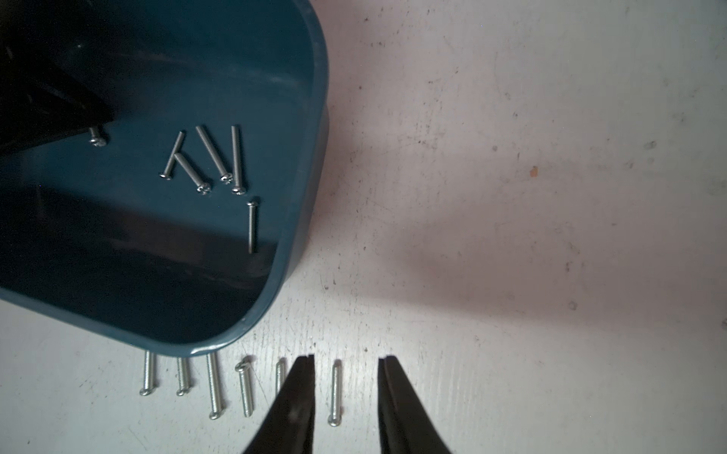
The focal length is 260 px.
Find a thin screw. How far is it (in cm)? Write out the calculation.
Location: (225, 177)
Opposite edges: (200, 125), (229, 183)
Size in the image = √((229 - 200)² + (183 - 125)²) = 65 px
True size ≈ 4.5 cm
Distance from the camera = focal length × true size / size in the image = 260 × 4.5 / 65 = 18.0 cm
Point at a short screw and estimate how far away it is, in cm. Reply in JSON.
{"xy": [243, 367], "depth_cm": 17.0}
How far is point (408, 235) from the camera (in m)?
0.164
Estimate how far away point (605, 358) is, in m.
0.153
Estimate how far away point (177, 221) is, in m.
0.181
